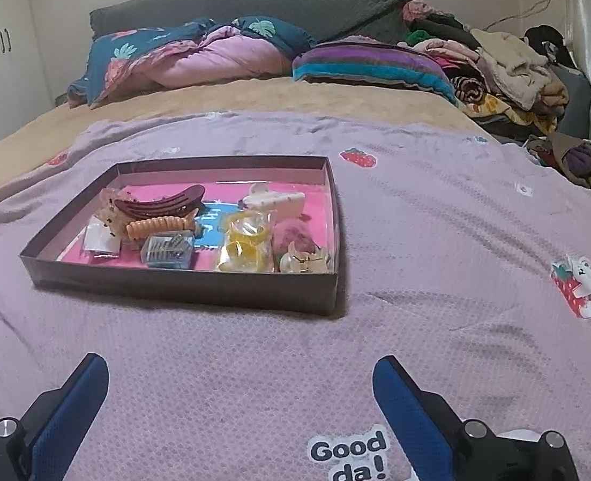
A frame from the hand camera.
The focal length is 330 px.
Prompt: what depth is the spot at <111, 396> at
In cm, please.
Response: roughly 17.9 cm

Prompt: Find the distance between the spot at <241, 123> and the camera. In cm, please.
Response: roughly 63.6 cm

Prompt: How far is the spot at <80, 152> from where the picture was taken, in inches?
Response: roughly 21.4 in

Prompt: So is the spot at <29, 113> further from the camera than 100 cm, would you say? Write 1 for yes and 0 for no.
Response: 1

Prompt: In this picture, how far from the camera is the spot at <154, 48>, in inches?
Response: roughly 43.3 in

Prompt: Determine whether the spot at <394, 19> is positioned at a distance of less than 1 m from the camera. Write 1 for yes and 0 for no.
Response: 0

